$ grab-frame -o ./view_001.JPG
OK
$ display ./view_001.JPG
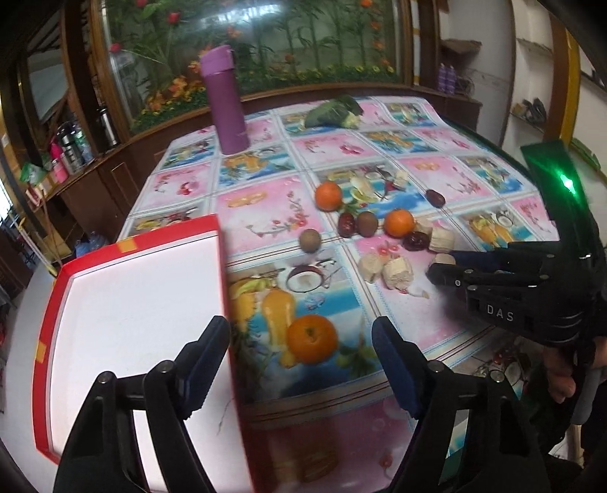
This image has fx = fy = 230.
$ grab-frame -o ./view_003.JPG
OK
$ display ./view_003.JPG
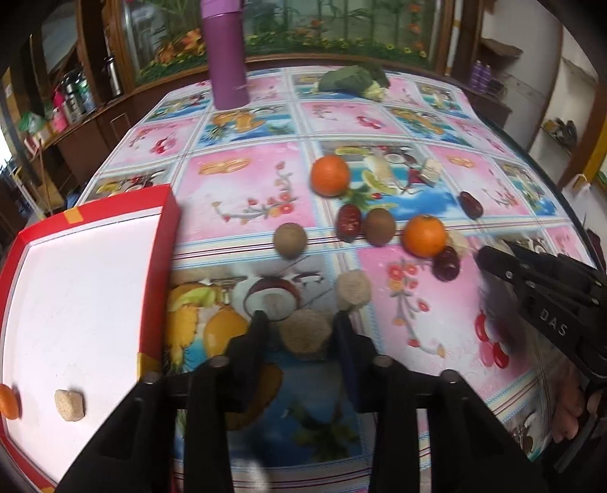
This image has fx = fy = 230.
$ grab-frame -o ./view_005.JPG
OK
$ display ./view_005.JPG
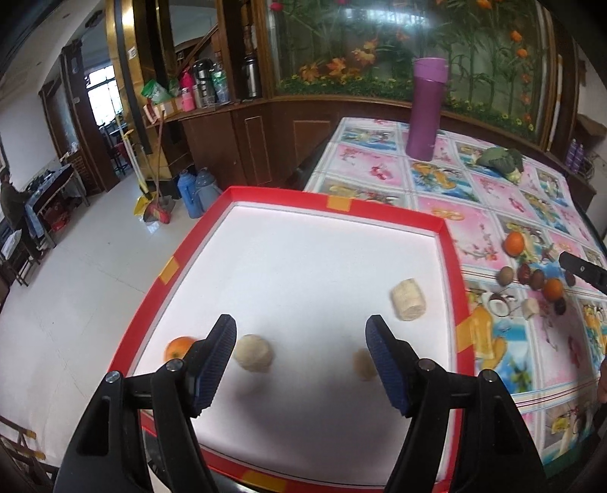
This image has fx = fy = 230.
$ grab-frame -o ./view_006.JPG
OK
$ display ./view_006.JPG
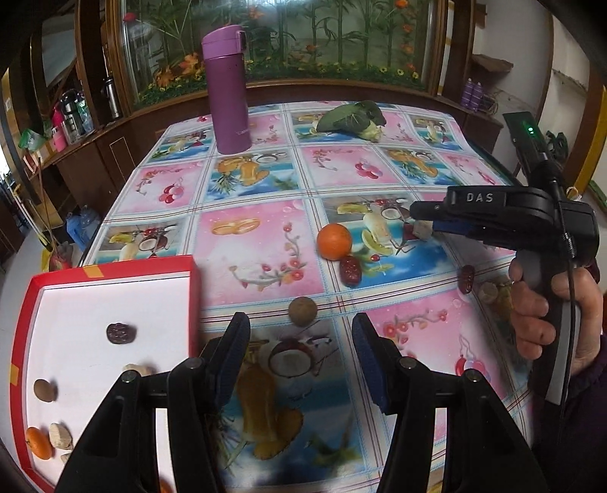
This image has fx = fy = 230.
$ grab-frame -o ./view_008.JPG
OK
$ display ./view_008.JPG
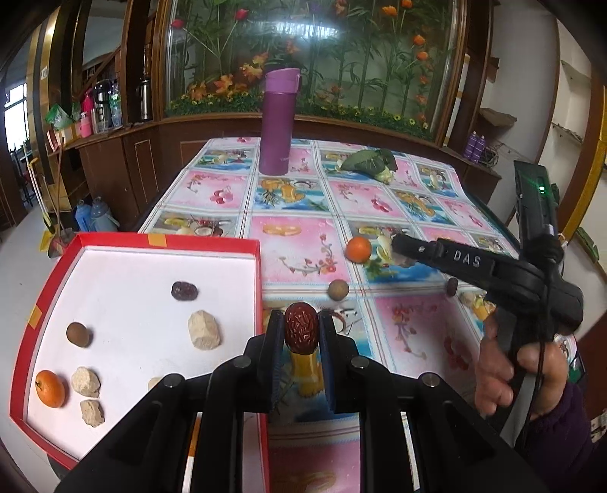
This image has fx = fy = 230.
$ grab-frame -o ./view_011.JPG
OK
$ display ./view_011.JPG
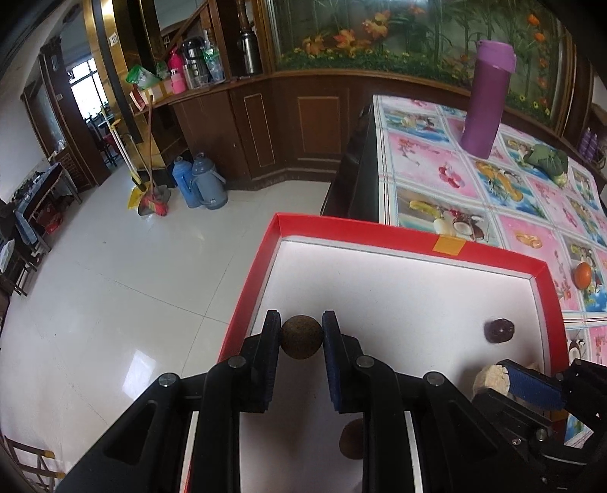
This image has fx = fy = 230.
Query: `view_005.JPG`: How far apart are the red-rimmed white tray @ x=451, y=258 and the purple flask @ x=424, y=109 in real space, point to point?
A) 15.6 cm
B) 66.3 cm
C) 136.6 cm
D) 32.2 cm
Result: D)
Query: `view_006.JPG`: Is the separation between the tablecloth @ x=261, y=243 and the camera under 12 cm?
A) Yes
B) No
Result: B)
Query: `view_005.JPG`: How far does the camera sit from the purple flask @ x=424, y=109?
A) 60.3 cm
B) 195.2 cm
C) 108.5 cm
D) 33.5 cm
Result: D)
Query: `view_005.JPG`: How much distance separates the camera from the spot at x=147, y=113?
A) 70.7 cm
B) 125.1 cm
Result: B)
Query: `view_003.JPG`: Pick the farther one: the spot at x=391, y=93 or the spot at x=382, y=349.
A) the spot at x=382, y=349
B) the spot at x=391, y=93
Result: B)
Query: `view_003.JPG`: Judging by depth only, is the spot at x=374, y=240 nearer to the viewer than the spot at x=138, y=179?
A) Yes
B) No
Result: A)
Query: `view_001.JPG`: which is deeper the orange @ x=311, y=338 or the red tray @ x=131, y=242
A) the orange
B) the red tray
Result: B)
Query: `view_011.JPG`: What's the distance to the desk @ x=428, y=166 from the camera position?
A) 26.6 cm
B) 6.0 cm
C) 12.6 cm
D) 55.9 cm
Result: A)
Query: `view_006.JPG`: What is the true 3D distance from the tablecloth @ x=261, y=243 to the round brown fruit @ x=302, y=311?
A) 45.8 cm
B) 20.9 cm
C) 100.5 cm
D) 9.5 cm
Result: D)
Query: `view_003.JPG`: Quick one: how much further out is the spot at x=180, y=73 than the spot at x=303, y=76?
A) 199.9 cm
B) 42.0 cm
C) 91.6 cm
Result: B)
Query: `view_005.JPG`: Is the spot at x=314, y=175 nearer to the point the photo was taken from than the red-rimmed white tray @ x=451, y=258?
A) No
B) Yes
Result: A)
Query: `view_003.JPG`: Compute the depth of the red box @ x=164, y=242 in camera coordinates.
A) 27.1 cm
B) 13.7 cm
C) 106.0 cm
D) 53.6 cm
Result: B)
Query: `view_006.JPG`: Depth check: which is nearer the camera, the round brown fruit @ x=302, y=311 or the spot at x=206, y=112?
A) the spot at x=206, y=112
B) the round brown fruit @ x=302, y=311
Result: B)
